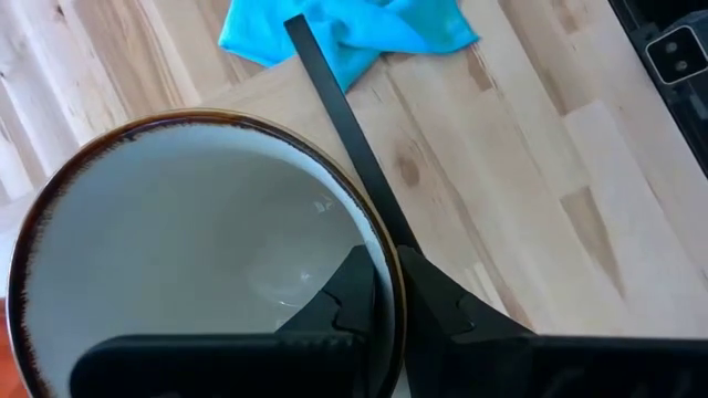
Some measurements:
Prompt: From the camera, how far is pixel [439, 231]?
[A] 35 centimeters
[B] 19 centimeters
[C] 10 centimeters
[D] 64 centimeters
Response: [A] 35 centimeters

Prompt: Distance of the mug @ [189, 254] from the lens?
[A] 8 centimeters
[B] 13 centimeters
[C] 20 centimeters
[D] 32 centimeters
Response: [B] 13 centimeters

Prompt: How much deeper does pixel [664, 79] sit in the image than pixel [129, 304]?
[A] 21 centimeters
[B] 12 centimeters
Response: [A] 21 centimeters

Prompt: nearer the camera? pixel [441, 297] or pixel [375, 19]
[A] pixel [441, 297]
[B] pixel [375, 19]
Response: [A] pixel [441, 297]

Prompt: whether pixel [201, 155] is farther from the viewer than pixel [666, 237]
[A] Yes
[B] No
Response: [B] No

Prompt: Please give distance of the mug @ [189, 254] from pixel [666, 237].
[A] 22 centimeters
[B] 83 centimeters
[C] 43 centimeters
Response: [C] 43 centimeters

